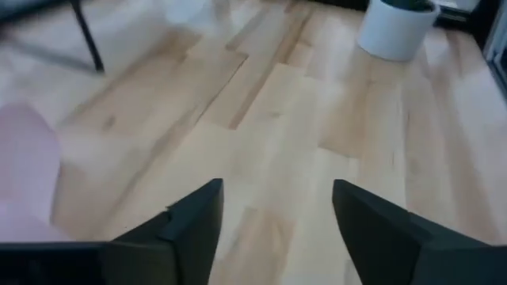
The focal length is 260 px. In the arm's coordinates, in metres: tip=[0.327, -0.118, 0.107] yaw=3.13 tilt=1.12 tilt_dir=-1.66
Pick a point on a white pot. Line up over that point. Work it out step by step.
White pot: at (396, 28)
Where the gripper would land: (248, 273)
Error right in the picture ≈ 0.209 m
Error up in the picture ≈ 0.328 m
Picture right, in the arm's axes = (cos(yaw), sin(yaw)) = (cos(3.13), sin(3.13)) = (-1.000, 0.012)
Picture up, in the arm's axes = (-sin(yaw), cos(yaw)) = (-0.012, -1.000)
Move = error right * picture right + error up * picture up = 0.209 * (-1.000, 0.012) + 0.328 * (-0.012, -1.000) = (-0.213, -0.325) m
Goal = tip + move = (0.327, -0.118) + (-0.213, -0.325) = (0.114, -0.443) m
Distance to move = sqrt((-0.213)^2 + (-0.325)^2) = 0.389 m
Already lined up (within 0.02 m)? 0.389 >= 0.02, so no
